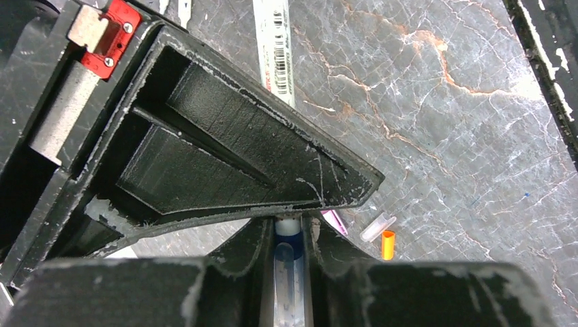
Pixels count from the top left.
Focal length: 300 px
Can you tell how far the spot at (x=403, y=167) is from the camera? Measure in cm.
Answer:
27.6 cm
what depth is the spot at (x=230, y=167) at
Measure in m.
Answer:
0.102 m
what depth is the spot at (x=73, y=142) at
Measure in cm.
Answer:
8.1 cm
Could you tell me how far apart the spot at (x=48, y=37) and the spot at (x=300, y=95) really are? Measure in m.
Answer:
0.236 m
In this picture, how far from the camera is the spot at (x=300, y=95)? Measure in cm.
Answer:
29.6 cm
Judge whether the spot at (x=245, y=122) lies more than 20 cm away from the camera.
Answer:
no
